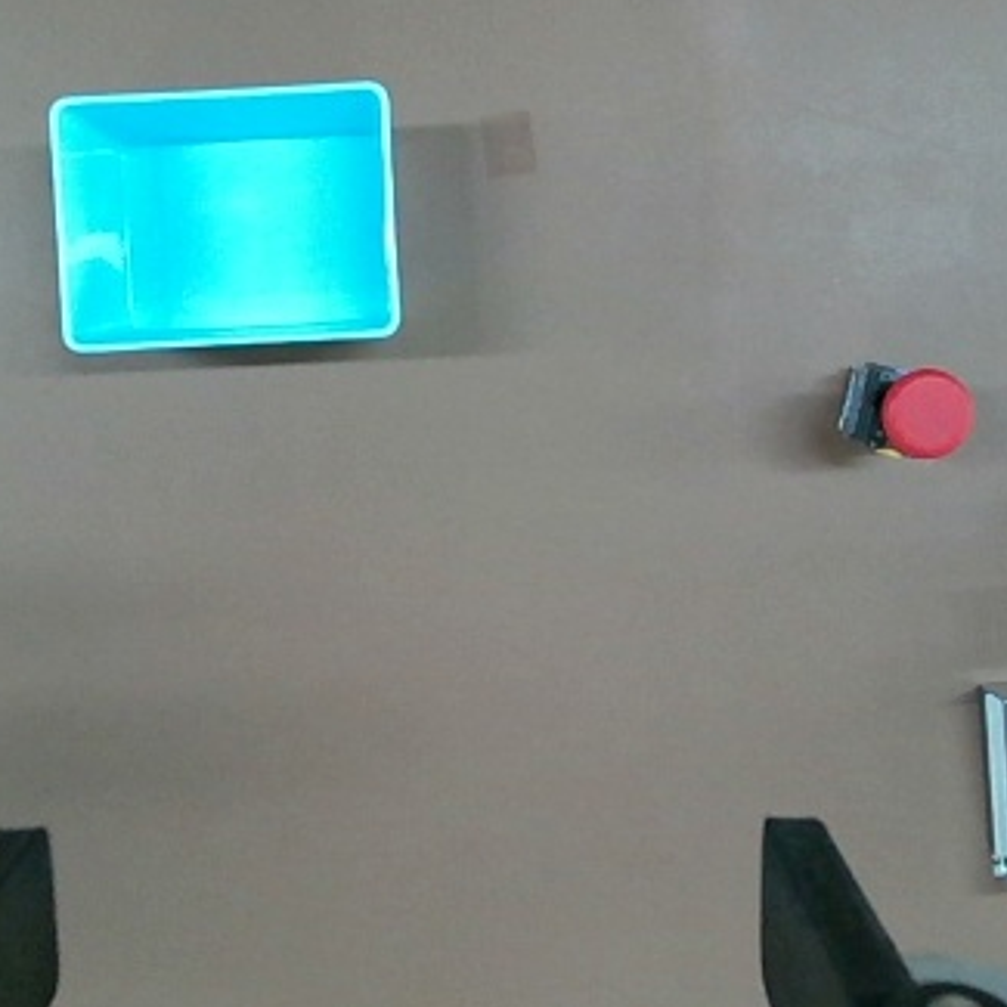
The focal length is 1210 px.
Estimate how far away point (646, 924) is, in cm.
59.8
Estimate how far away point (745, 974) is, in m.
0.599
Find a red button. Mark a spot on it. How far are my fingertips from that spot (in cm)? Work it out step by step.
Where the fingertips would meet: pixel (414, 851), depth ≈ 16.4 cm
Red button: pixel (931, 407), depth ≈ 51.9 cm
Ahead = object depth − fingertip depth = 51.9 − 16.4 = 35.5 cm
Right of the fingertips ≈ 20.1 cm
Down from the fingertips ≈ -5.8 cm
Total distance = √(ahead² + right² + down²) = √(35.5² + 20.1² + (-5.8)²) = 41.2 cm
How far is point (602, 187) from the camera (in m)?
0.577
